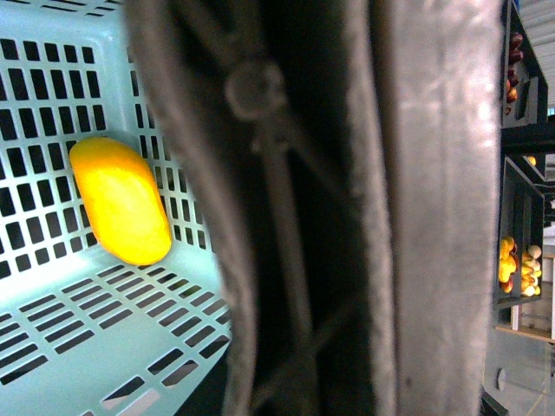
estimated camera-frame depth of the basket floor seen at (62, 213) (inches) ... 11.2
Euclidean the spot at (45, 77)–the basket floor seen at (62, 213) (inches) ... 4.2
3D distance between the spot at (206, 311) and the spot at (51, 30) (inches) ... 9.1
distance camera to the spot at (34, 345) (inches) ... 8.8
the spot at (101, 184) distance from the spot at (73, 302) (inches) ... 3.7
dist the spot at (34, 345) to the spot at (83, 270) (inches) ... 3.4
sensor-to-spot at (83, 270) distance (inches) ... 11.9
